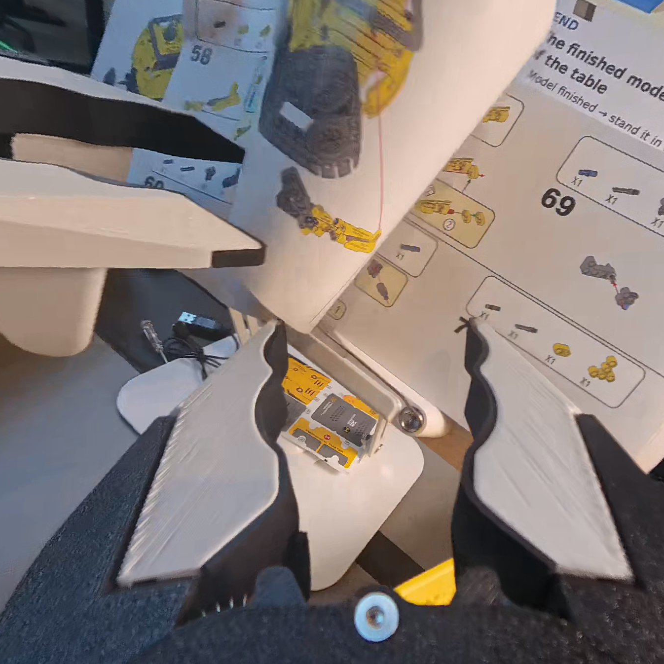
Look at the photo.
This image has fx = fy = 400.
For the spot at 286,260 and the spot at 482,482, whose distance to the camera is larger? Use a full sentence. In terms of distance to the camera, between the spot at 286,260 and the spot at 482,482 the larger belongs to the spot at 286,260.
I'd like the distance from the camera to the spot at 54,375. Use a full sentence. The z-distance from the camera to the spot at 54,375 is 0.336 meters.
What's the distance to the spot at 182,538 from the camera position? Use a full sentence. The camera is separated from the spot at 182,538 by 0.066 meters.
